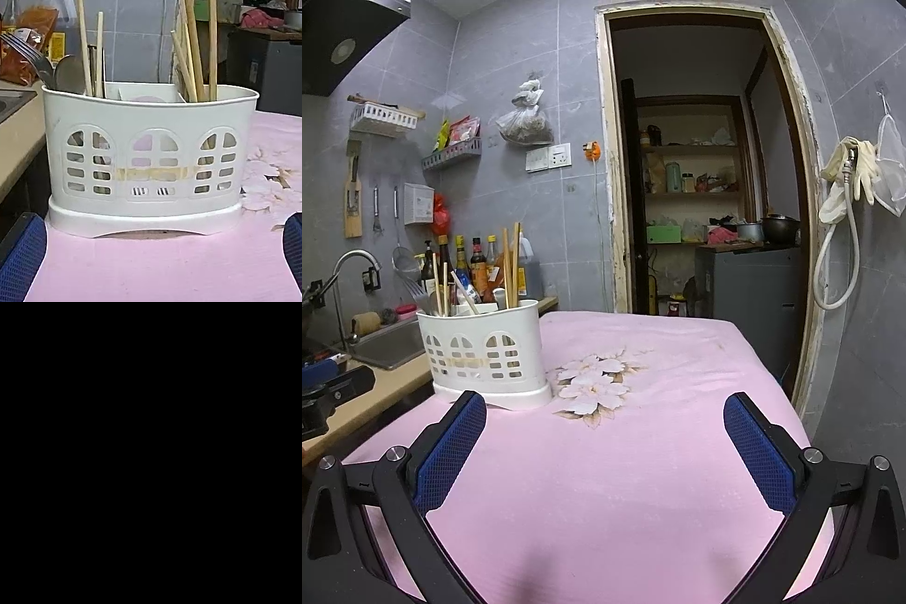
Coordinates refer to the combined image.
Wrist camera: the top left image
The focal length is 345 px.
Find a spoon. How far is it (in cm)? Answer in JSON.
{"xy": [70, 75], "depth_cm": 28.4}
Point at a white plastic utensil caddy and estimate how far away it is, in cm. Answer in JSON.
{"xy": [151, 162], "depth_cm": 27.4}
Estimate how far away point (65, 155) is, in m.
0.275
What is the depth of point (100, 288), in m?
0.227
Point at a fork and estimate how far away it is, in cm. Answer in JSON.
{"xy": [26, 54], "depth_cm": 27.9}
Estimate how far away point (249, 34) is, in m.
1.467
